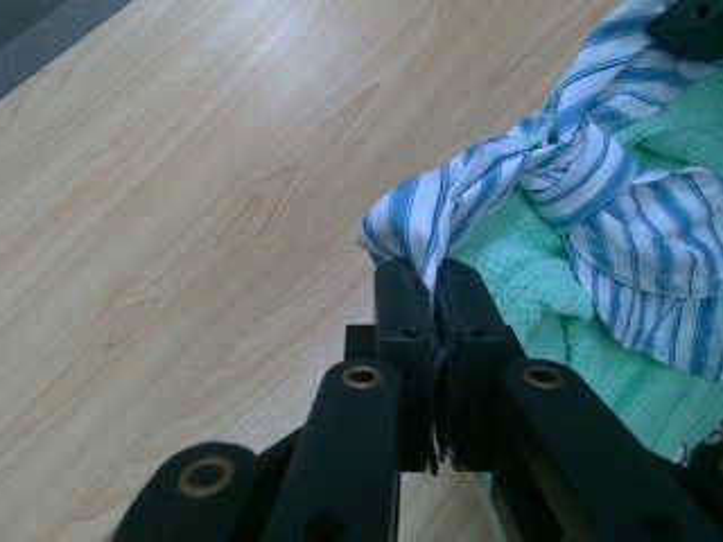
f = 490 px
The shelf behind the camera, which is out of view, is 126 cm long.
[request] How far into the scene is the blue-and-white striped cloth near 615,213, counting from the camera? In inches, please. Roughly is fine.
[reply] It's about 4 in away.
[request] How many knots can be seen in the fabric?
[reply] One
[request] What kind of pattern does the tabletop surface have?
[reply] Wood grain
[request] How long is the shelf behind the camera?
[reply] The shelf behind the camera is 126 cm long.
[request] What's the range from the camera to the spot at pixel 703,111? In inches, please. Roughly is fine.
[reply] About 4 in.
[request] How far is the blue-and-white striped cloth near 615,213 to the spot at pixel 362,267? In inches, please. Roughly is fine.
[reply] Looks like 6 in.
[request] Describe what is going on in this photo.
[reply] A black gripper is pinching one end of a knotted, striped piece of fabric. The fabric lies over a mint green textured cloth on a light wood-grain surface. Part of another black object is holding or touching the fabric near the top right corner.
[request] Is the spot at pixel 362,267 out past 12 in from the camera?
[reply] No
